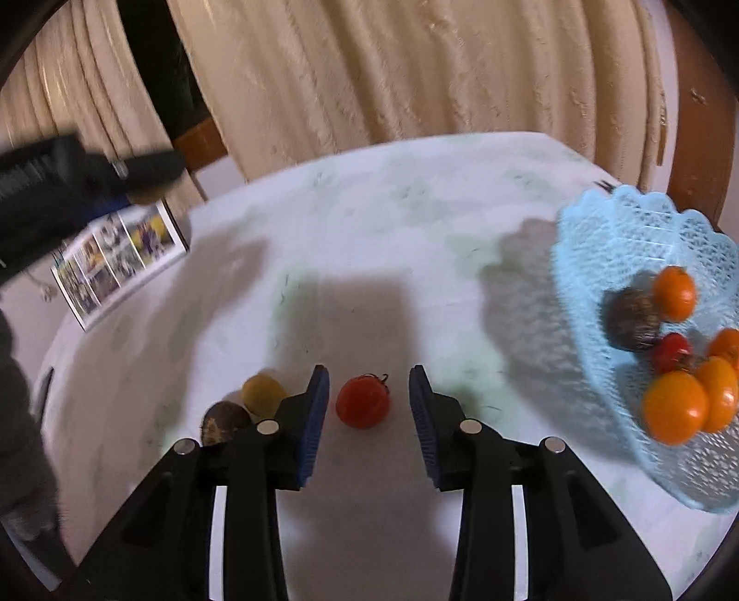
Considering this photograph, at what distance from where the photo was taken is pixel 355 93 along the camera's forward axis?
51.8cm

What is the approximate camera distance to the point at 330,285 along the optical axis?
0.219 metres

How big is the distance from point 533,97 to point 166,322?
2.676 feet

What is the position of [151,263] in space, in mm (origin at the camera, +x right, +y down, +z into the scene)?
(-333, -61, 343)

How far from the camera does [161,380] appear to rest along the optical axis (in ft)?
0.651

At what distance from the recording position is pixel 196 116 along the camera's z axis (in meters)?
0.587

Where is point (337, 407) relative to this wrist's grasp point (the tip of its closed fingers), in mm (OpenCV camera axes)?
(-15, 14, 2)

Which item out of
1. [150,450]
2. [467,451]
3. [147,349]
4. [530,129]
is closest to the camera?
[467,451]

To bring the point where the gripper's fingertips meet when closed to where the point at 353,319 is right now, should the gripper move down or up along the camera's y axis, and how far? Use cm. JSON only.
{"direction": "up", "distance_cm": 2.5}

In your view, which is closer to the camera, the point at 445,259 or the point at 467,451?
the point at 467,451

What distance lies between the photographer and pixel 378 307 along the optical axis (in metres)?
0.192

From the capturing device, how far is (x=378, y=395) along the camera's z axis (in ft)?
0.426

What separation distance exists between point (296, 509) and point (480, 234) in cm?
23.0

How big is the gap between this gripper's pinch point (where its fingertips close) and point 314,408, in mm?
42

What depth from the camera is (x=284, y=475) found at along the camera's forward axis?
6.4cm

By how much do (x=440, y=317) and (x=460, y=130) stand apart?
0.520 m

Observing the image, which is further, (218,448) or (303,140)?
(303,140)

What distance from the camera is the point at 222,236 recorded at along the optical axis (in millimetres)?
348

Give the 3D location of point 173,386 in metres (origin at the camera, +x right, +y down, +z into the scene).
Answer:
(-0.161, 0.070, 0.190)

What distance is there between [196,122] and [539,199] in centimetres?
81.9

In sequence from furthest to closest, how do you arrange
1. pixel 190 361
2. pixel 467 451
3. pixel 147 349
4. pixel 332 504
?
pixel 147 349 > pixel 190 361 > pixel 332 504 > pixel 467 451

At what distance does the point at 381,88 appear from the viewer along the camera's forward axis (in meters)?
0.425

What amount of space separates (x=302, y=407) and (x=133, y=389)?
0.240m

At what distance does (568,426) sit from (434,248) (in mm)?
161

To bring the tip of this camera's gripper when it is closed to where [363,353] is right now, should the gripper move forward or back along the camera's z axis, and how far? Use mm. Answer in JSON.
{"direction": "forward", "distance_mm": 40}

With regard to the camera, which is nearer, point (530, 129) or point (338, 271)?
point (338, 271)

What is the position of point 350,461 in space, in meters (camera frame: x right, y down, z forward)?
(-0.008, 0.079, 0.127)
